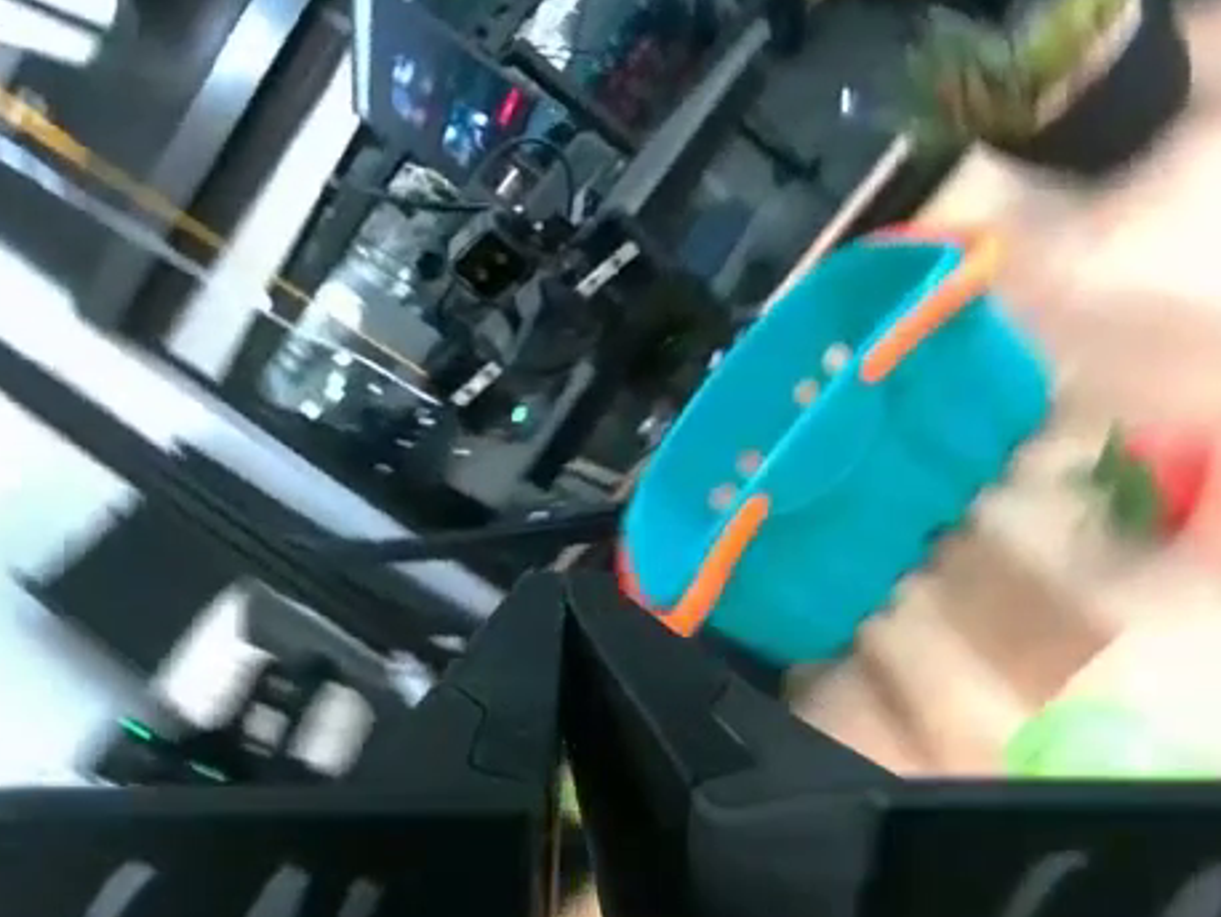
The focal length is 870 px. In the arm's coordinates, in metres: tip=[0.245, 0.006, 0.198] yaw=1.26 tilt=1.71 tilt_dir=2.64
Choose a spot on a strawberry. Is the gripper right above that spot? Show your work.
Strawberry: pixel (1153, 459)
Where the gripper would land: below the picture
Offset right in the picture ≈ 0.123 m
Offset up in the picture ≈ 0.184 m
Picture right, in the arm's axes = (cos(yaw), sin(yaw)) = (cos(1.26), sin(1.26)) = (0.306, 0.952)
Picture up, in the arm's axes = (-sin(yaw), cos(yaw)) = (-0.952, 0.306)
Move = offset right · picture right + offset up · picture up = 0.123 · (0.306, 0.952) + 0.184 · (-0.952, 0.306) = (-0.138, 0.173) m
Target = tip + move = (0.245, 0.006) + (-0.138, 0.173) = (0.107, 0.179) m
Distance to move = √((-0.138)² + 0.173²) = 0.221 m
Lined up (within 0.02 m)? 0.221 ≥ 0.02, so no
